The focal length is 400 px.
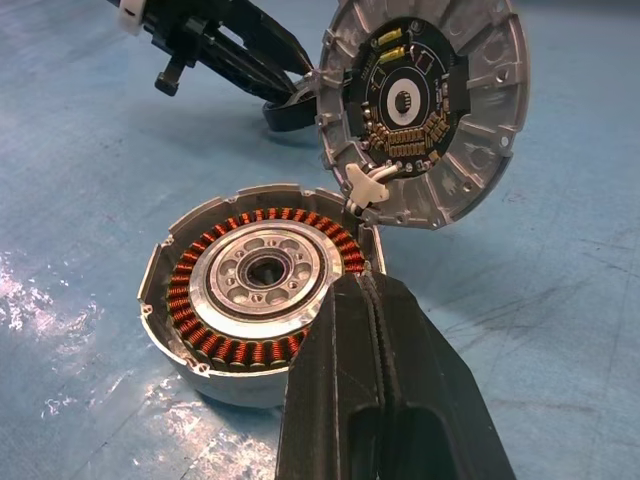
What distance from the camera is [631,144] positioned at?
0.250 metres

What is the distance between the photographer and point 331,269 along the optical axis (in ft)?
0.525

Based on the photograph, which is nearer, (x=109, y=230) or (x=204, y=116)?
(x=109, y=230)

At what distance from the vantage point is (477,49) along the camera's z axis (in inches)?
4.60

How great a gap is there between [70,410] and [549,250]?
0.228 metres

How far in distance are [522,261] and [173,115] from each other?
0.906 ft

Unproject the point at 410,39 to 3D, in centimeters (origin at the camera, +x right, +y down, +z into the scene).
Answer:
(3.5, -7.2, 14.0)

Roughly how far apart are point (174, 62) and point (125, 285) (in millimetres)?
152

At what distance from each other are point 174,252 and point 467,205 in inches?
4.83

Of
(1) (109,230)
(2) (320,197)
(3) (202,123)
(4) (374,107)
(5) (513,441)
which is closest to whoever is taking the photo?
(5) (513,441)

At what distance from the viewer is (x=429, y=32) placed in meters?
0.132

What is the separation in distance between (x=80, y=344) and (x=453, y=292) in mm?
172

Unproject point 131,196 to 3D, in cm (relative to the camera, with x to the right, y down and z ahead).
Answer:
(-11.6, -2.7, 25.0)

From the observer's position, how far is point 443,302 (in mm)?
178

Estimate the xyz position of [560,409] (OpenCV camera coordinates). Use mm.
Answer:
(92, 63, 142)

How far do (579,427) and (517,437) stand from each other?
0.075 ft

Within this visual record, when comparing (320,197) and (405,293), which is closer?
(405,293)

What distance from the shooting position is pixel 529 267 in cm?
18.7

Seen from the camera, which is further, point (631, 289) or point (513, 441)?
point (631, 289)

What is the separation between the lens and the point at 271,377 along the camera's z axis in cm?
12.9

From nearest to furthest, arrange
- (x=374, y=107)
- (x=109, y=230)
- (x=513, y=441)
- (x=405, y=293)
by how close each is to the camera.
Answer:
(x=405, y=293) < (x=513, y=441) < (x=374, y=107) < (x=109, y=230)

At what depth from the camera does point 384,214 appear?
165 mm

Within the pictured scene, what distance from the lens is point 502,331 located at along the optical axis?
0.165 m
